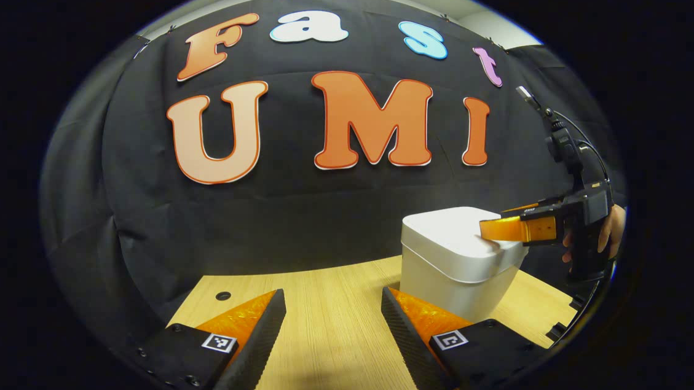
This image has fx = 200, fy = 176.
point (x=305, y=256) further than 27 centimeters from cam
Answer: Yes.
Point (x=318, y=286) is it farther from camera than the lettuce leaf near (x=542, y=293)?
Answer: I can't tell, because I don't see any lettuce leaf.
Find the bin. Give the pixel, then the depth in centimeters.
Answer: (x=452, y=271), 22 centimeters
